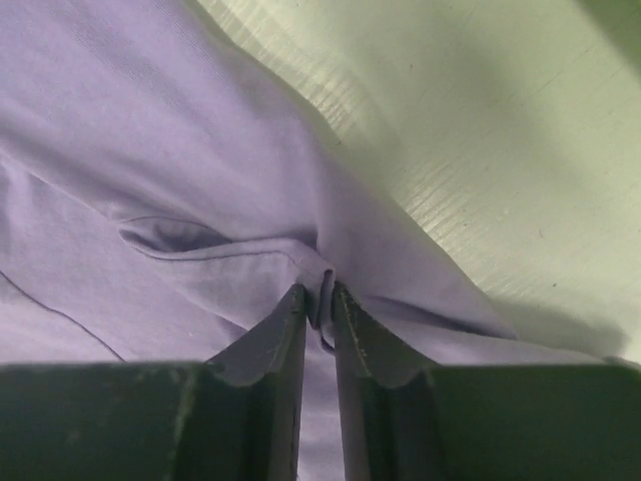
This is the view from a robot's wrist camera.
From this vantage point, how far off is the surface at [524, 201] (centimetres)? Around 15.0 centimetres.
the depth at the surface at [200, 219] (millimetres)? The depth is 159 millimetres.
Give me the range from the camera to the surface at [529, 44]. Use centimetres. 13.2 centimetres.
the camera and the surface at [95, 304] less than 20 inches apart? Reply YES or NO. YES.
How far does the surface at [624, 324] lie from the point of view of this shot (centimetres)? I'd estimate 16.4 centimetres.
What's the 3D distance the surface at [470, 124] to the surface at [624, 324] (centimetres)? My estimate is 10.9 centimetres.
